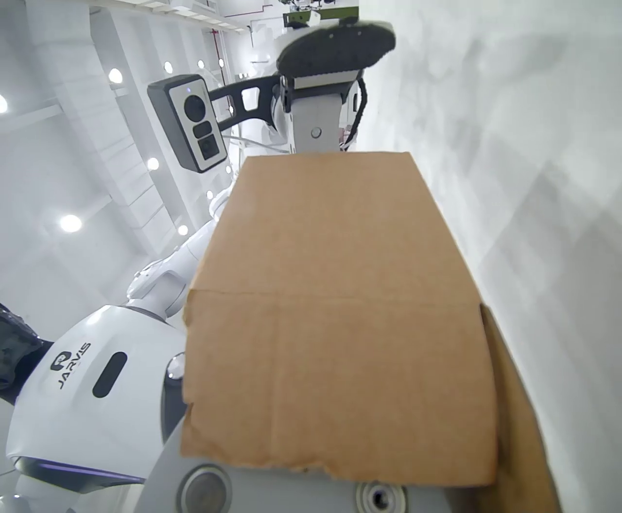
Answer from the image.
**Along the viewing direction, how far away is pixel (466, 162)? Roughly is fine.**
Approximately 6 in.

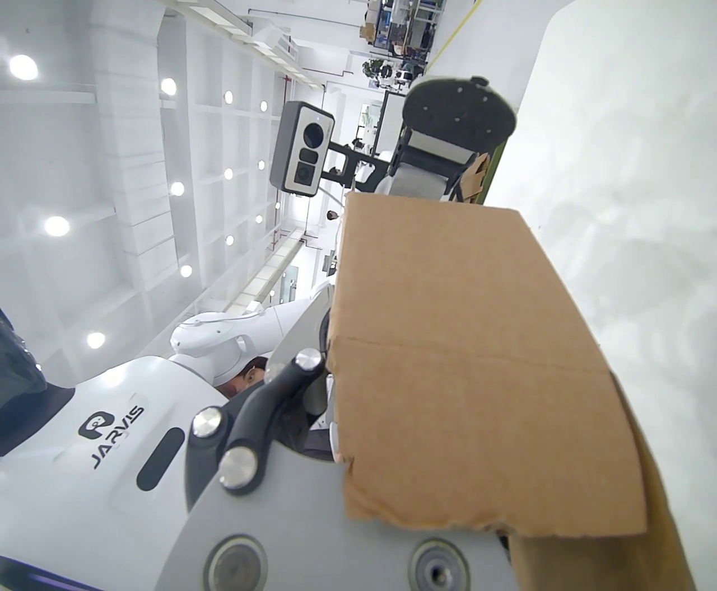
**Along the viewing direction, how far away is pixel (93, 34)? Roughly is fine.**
Approximately 118 in.

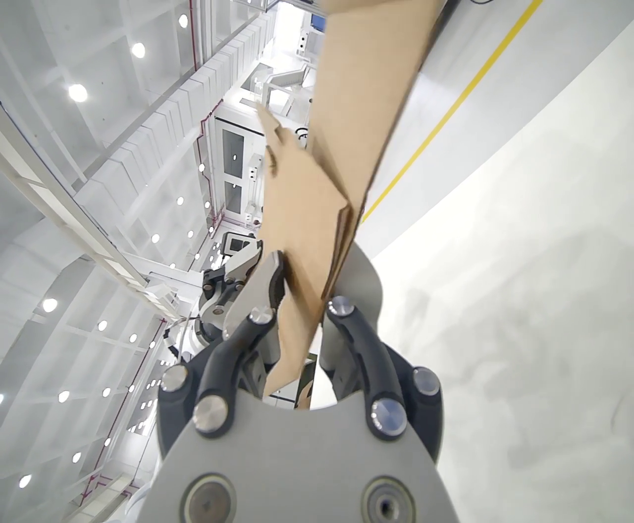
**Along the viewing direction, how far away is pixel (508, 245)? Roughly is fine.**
Approximately 9 in.

